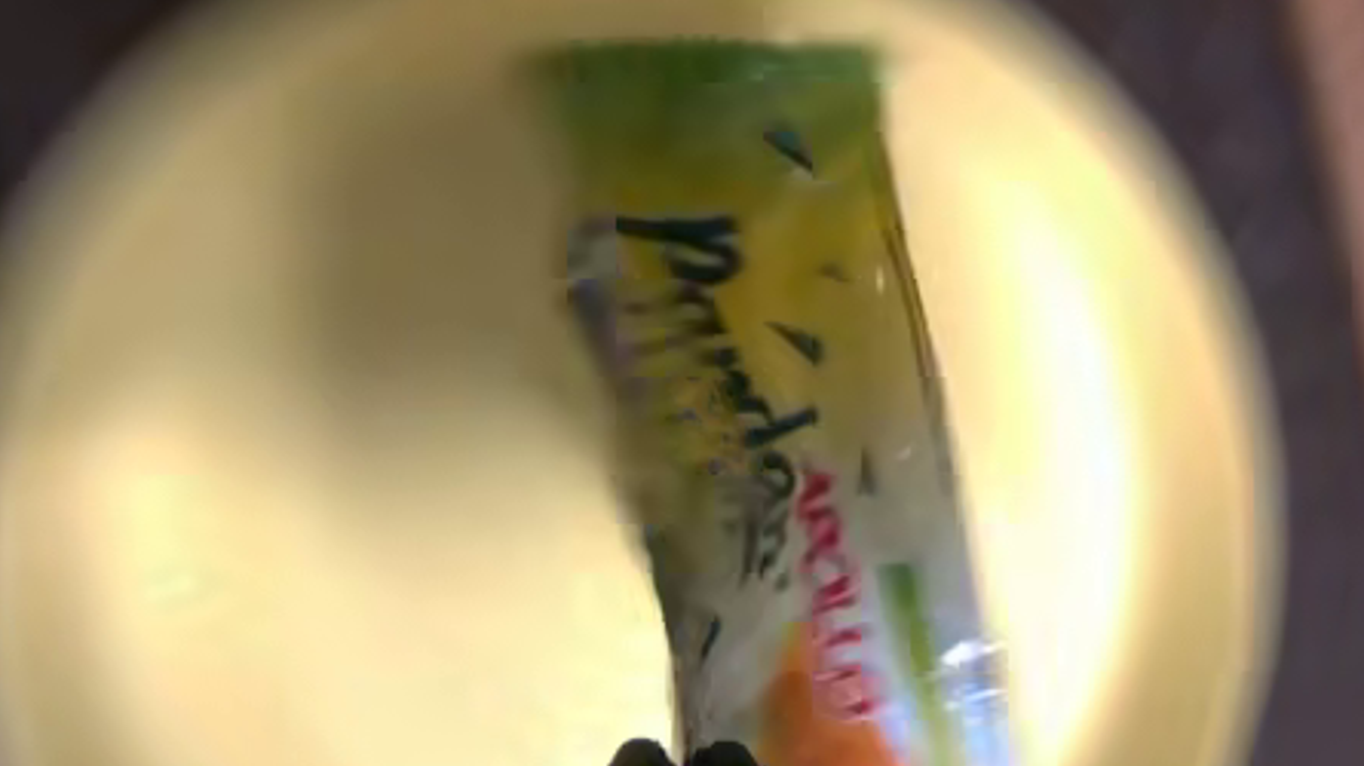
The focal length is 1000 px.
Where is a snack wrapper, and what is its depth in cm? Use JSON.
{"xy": [737, 268], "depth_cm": 15.3}
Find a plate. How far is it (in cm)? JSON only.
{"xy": [301, 638], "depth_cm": 15.7}
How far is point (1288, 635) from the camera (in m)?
0.182
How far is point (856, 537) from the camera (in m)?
0.162
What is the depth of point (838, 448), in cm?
15.9
